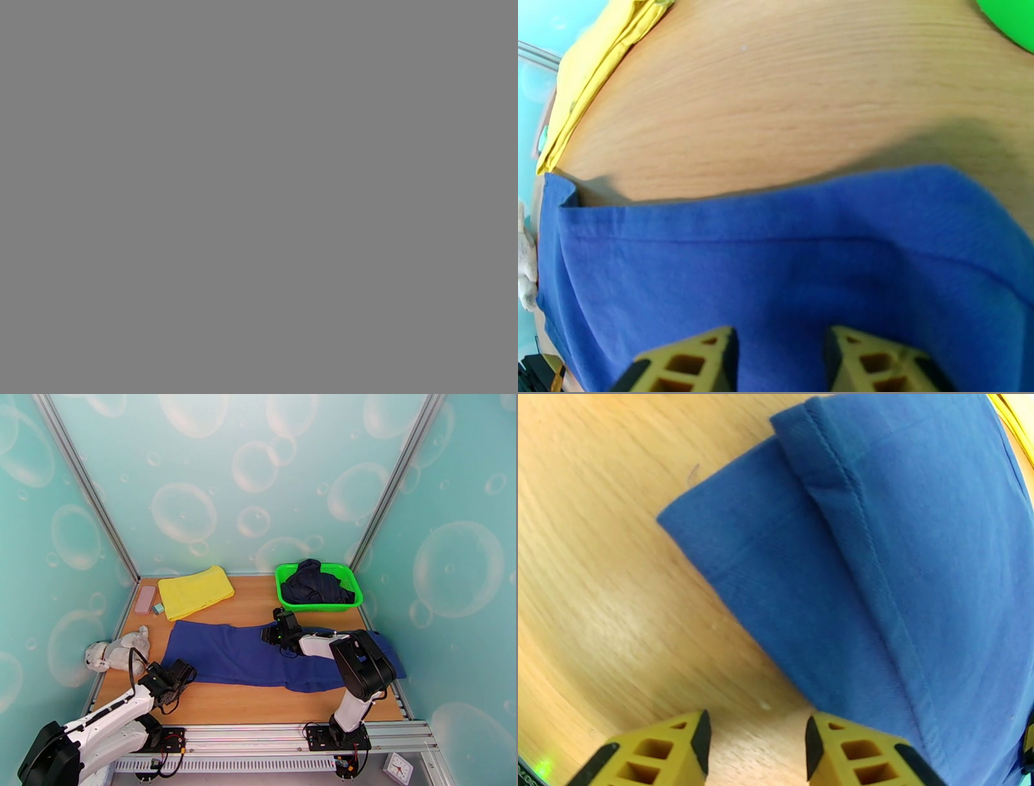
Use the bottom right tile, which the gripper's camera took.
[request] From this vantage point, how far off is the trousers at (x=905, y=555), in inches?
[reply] ~4 in
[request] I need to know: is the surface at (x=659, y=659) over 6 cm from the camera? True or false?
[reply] true
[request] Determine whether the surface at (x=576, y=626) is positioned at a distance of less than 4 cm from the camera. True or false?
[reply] false
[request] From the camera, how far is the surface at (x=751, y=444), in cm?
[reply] ~9 cm
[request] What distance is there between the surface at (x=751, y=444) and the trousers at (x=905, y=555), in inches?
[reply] ~3 in
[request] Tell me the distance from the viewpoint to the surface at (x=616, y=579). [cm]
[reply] ~8 cm
